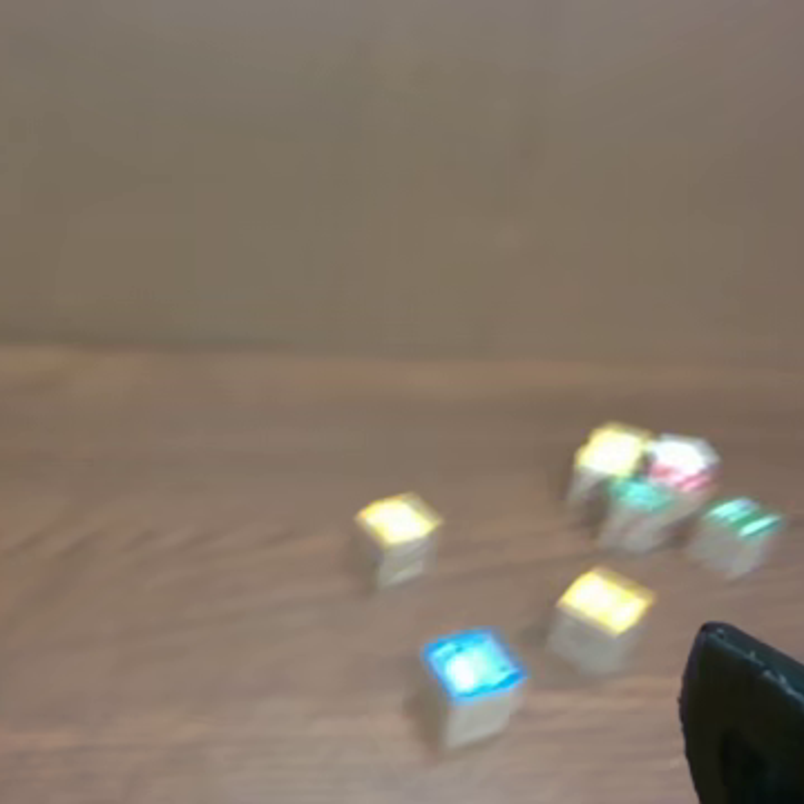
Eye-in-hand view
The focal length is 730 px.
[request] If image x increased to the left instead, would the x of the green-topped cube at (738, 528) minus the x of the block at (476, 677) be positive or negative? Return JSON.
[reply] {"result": "negative"}
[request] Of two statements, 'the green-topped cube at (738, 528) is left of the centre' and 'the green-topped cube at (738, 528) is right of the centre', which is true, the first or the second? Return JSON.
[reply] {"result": "the second"}
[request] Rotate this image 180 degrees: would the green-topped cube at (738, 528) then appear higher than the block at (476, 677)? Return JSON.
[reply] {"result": "no"}
